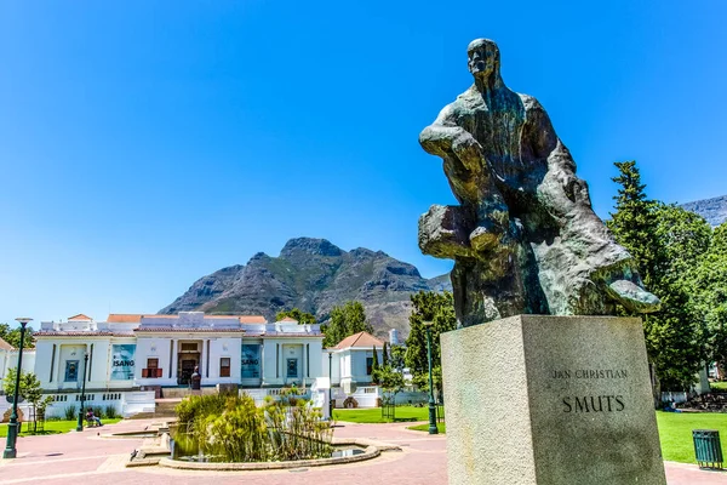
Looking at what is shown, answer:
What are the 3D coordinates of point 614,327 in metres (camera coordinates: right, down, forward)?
(1.76, 0.60, 3.68)

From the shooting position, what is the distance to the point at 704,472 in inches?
399

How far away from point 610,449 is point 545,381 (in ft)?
2.06

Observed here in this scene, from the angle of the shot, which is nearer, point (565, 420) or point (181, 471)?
point (565, 420)

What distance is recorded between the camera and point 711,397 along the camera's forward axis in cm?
3297

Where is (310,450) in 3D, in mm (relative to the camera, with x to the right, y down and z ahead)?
(-1313, 5175, 13109)

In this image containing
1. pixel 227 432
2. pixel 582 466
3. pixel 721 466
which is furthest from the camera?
pixel 227 432

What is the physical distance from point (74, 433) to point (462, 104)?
90.7 ft

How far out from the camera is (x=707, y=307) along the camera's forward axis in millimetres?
29688

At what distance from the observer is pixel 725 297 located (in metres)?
29.6

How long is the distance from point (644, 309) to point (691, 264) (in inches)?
1465

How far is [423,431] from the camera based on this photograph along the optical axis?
2162cm

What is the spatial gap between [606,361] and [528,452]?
2.82ft

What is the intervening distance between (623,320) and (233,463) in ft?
33.2

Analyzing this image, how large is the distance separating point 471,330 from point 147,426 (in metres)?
27.9

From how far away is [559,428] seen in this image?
11.1ft

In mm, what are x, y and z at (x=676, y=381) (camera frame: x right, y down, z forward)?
(20824, 9224, 35000)

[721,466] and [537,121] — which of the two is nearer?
[537,121]

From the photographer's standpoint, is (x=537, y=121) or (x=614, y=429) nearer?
(x=614, y=429)

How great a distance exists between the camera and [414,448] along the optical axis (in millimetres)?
15734

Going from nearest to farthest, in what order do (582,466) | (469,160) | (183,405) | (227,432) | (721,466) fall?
(582,466) < (469,160) < (721,466) < (227,432) < (183,405)

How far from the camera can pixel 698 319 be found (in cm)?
2994

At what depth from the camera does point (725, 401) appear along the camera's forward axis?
103ft
